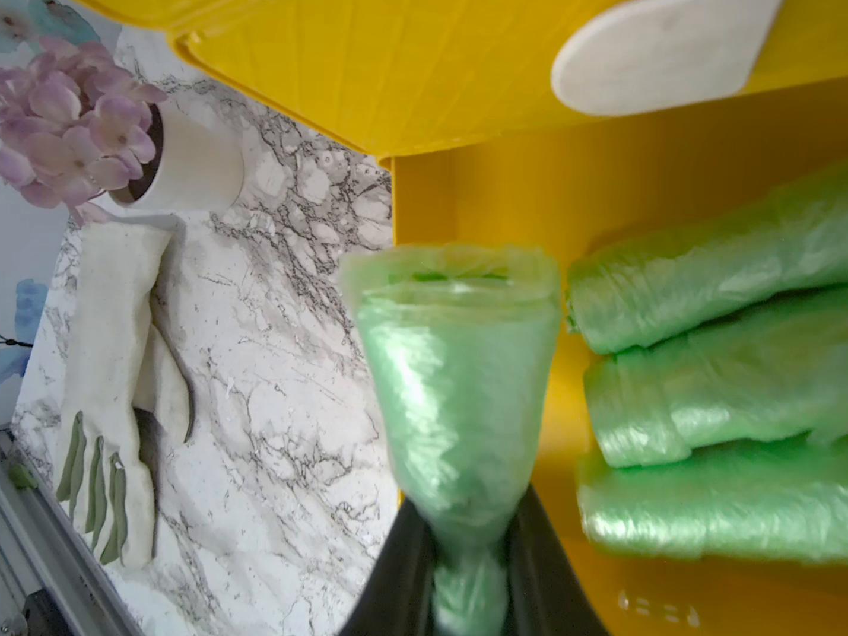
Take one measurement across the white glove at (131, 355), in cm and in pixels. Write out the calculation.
True span ≈ 26.0 cm
Opposite edges: (107, 563), (148, 223)
Span in pixels = √((148 - 107)² + (563 - 223)²) = 342 px
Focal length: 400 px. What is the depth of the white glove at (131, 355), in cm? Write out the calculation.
Depth = focal length · true span / span in pixels = 400 · 26.0 / 342 = 30.4 cm
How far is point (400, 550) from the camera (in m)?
0.07
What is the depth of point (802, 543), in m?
0.12
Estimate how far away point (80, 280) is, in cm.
35.3
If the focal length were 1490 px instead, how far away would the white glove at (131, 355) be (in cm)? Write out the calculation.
Depth = focal length · true span / span in pixels = 1490 · 26.0 / 342 = 113.3 cm
